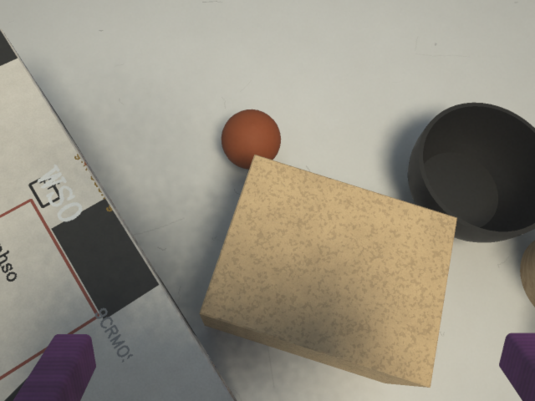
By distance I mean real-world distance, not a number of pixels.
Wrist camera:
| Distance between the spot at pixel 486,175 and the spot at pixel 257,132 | 17.0 centimeters |
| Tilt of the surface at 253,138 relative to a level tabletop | 25 deg |
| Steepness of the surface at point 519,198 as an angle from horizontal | 65 deg |
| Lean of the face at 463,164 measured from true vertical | 90 deg |
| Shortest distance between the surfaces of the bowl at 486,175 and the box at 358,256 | 0.9 centimeters |
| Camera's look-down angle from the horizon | 69 deg |
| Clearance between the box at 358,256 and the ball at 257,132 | 1.3 centimeters |
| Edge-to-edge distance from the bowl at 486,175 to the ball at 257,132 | 8.5 centimeters |
